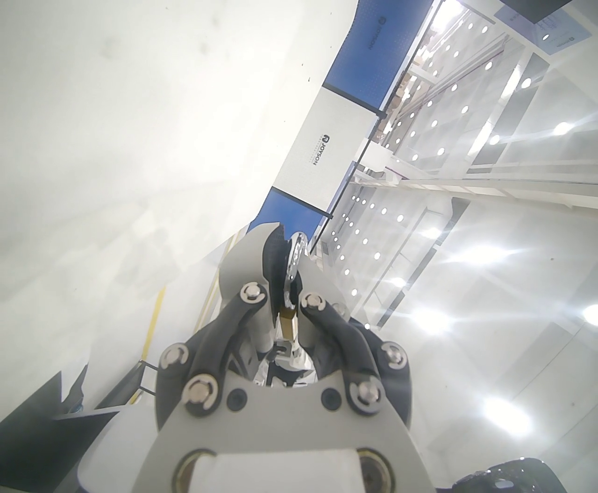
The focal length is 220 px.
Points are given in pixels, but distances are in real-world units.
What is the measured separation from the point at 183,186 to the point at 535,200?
6.608m

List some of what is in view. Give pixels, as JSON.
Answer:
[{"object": "lock", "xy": [287, 322]}]

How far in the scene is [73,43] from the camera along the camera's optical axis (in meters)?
0.067

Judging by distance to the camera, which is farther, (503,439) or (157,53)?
(503,439)

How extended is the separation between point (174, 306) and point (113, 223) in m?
2.621

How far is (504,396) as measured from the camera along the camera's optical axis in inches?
143.94

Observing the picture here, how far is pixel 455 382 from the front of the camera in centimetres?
457.6

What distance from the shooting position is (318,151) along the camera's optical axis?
2.989 m

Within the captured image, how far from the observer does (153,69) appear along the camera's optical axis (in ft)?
0.348

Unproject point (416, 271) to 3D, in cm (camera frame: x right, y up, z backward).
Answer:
(380.0, -74.0, -662.9)

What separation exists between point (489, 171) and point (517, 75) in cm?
228.8

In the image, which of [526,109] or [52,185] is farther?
[526,109]

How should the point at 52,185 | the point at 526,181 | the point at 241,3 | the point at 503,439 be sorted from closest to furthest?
the point at 52,185 < the point at 241,3 < the point at 503,439 < the point at 526,181

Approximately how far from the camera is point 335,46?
505mm

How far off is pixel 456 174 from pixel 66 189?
7701 mm

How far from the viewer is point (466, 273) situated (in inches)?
203.91

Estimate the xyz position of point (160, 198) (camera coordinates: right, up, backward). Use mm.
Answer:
(-101, 37, -171)

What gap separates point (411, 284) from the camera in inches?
263.14
